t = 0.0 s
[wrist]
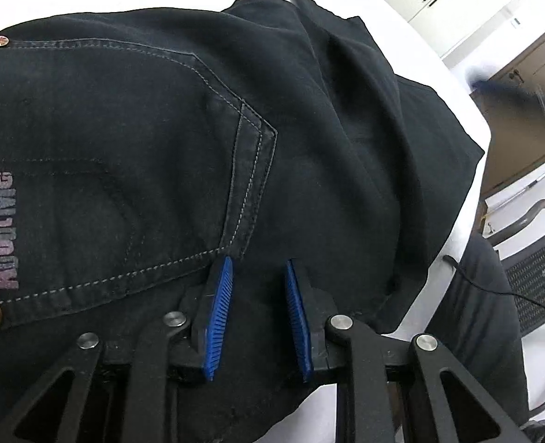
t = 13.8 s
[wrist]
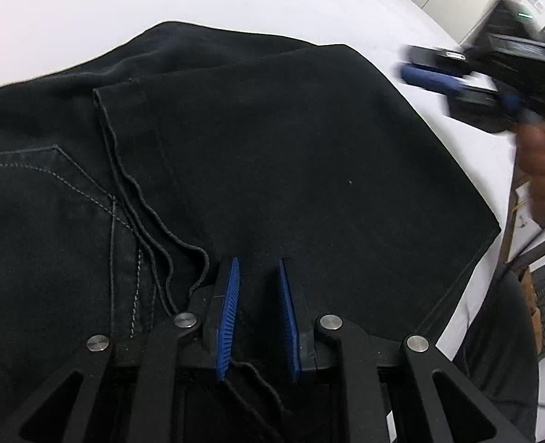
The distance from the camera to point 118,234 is 0.13 metres.
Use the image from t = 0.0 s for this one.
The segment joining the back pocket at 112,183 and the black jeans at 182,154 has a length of 0.03 metres.
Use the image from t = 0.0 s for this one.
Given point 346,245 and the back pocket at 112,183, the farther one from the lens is point 346,245.
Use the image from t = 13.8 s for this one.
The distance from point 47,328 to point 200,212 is 0.10 metres.
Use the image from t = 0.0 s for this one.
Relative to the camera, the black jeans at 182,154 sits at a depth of 0.11 metres.
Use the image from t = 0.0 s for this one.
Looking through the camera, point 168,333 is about 0.08 metres away.
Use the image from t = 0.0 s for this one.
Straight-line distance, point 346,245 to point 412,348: 0.08 metres.
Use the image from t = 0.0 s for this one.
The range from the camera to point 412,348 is 0.07 metres.
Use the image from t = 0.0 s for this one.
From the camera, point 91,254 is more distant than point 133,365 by 0.03 metres.
